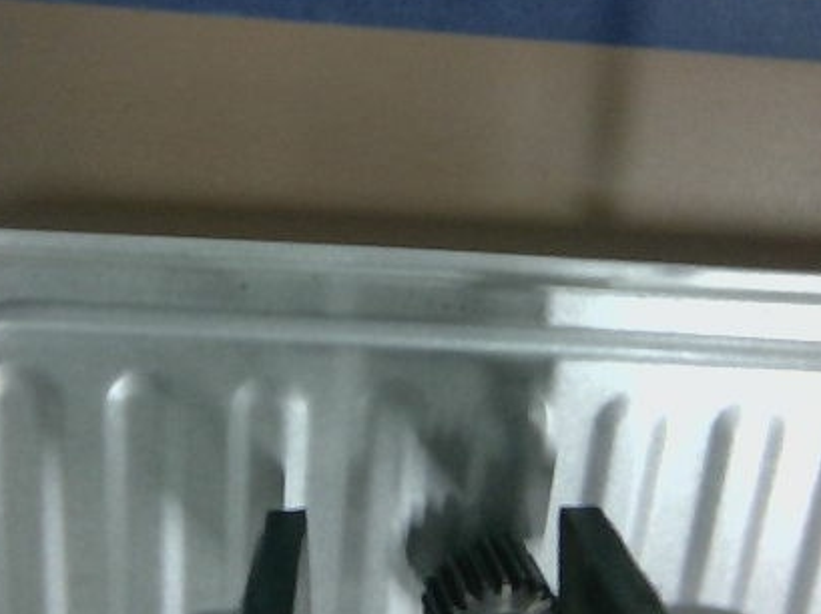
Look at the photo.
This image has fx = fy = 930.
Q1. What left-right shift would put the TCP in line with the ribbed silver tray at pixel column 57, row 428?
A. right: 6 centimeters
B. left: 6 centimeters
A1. B

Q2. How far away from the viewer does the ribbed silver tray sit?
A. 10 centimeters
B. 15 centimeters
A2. B

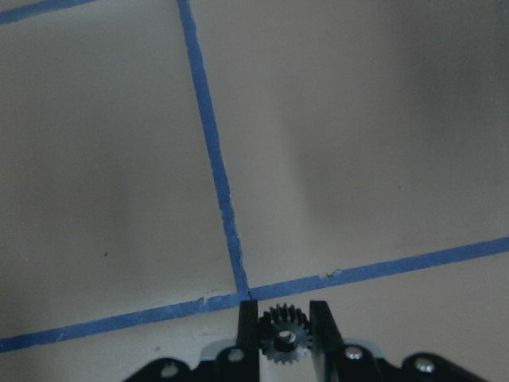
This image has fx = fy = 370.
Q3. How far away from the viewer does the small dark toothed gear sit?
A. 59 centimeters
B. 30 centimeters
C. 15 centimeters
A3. C

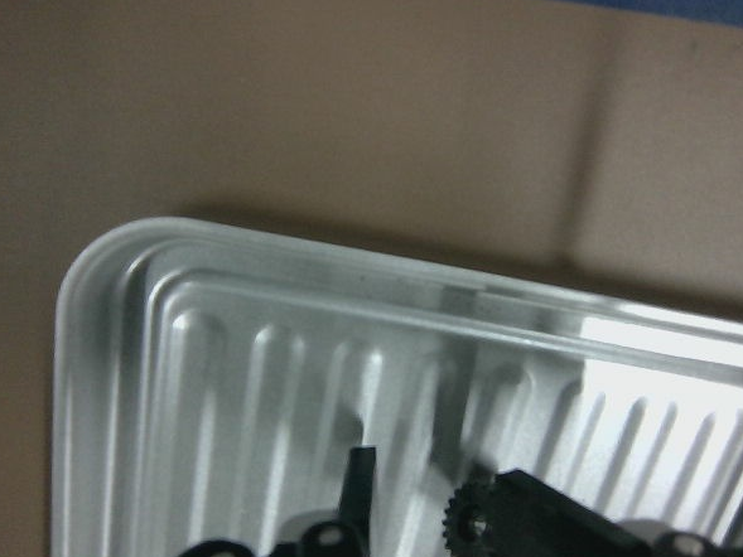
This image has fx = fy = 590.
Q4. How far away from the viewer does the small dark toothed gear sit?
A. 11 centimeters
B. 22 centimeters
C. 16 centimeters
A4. C

